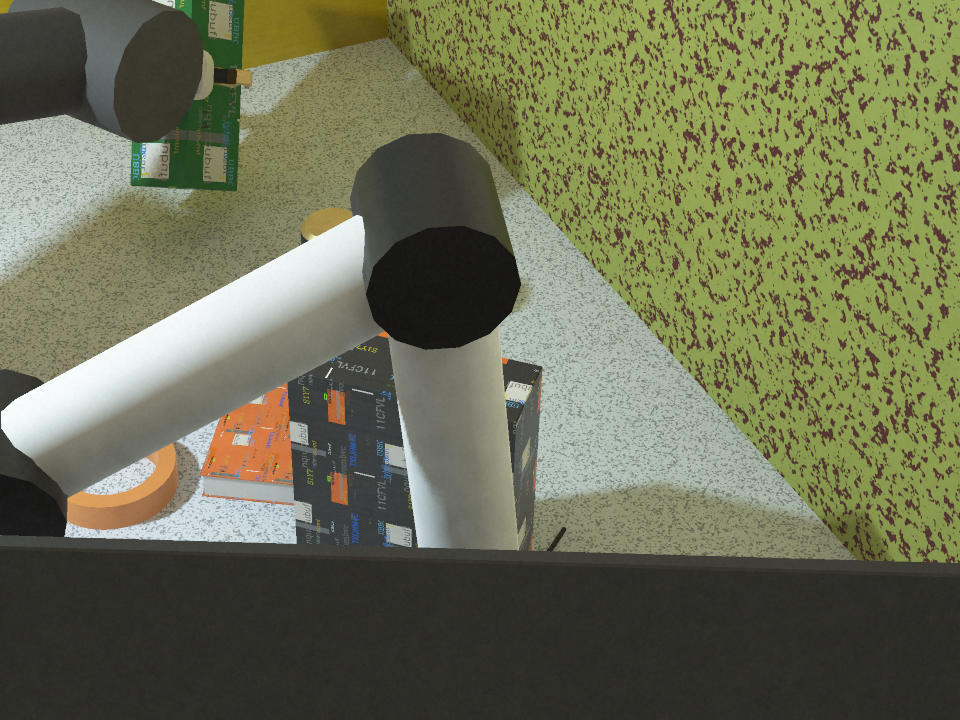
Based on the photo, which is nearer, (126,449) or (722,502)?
(126,449)

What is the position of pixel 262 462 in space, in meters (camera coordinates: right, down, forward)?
(-0.172, 0.081, 1.429)

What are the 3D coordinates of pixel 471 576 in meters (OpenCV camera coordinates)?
(-0.003, 0.087, 0.730)

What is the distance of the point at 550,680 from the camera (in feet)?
2.52

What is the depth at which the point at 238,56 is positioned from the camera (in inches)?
66.21

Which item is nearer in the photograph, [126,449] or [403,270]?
[403,270]

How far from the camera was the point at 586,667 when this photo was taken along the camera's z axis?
30.06 inches

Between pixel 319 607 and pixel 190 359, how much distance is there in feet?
0.72

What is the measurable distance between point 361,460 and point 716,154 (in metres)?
0.39

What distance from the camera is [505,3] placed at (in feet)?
5.57

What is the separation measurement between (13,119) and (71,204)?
36.1 centimetres

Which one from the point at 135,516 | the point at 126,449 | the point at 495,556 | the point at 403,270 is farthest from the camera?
the point at 135,516

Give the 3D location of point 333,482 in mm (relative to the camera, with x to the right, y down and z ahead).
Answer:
(-104, 87, 1281)

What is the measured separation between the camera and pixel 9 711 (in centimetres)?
78.9

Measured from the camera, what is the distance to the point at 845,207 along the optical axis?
4.194ft

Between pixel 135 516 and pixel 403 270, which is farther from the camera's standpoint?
pixel 135 516

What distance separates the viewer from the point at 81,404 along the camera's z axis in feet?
3.05

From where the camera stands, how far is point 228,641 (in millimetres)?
757

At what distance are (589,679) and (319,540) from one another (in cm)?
57.8

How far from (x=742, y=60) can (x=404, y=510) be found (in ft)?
1.37

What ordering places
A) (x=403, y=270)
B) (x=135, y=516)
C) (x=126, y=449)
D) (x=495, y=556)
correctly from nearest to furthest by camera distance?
(x=495, y=556) < (x=403, y=270) < (x=126, y=449) < (x=135, y=516)

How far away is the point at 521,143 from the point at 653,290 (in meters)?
0.25

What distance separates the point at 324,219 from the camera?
1.50 m
